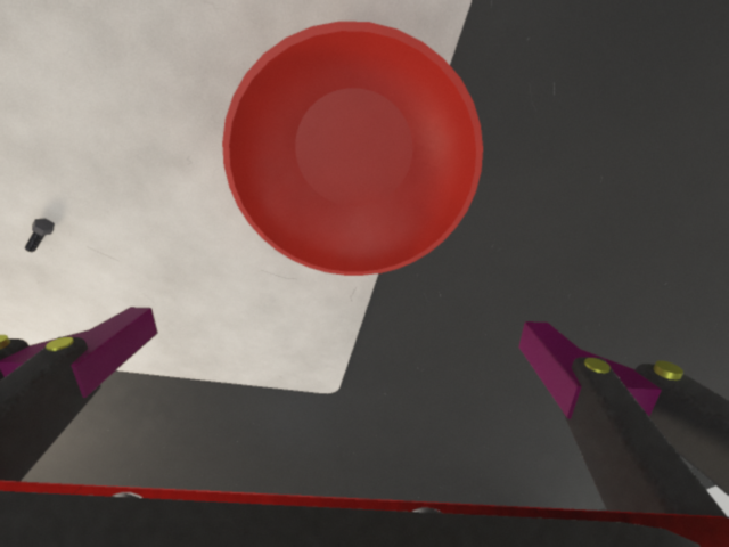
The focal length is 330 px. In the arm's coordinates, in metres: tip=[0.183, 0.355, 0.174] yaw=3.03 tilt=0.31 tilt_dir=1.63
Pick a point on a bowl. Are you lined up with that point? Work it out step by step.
Bowl: pixel (352, 148)
Going straight down, the gripper lands at: (346, 164)
Error right in the image ≈ 0.003 m
Error up in the image ≈ 0.008 m
Image right, in the arm's axes = (cos(yaw), sin(yaw)) = (cos(3.03), sin(3.03)) = (-0.994, 0.111)
Image up, in the arm's axes = (-sin(yaw), cos(yaw)) = (-0.111, -0.994)
Move = error right × image right + error up × image up = 0.003 × (-0.994, 0.111) + 0.008 × (-0.111, -0.994) = (-0.004, -0.008) m
Goal = tip + move = (0.183, 0.355) + (-0.004, -0.008) = (0.179, 0.347) m
Distance to move = √((-0.004)² + (-0.008)²) = 0.009 m
Lined up (within 0.02 m)? 0.009 < 0.02, so yes
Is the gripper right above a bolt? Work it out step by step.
Bolt: pixel (39, 231)
Going straight down, the gripper lands at: (346, 164)
Error right in the image ≈ -0.195 m
Error up in the image ≈ -0.043 m
Image right, in the arm's axes = (cos(yaw), sin(yaw)) = (cos(3.03), sin(3.03)) = (-0.994, 0.111)
Image up, in the arm's axes = (-sin(yaw), cos(yaw)) = (-0.111, -0.994)
Move = error right × image right + error up × image up = -0.195 × (-0.994, 0.111) + (-0.043) × (-0.111, -0.994) = (0.199, 0.021) m
Goal = tip + move = (0.183, 0.355) + (0.199, 0.021) = (0.382, 0.376) m
Distance to move = √(0.199² + 0.021²) = 0.200 m
Lined up (within 0.02 m)? 0.200 ≥ 0.02, so no
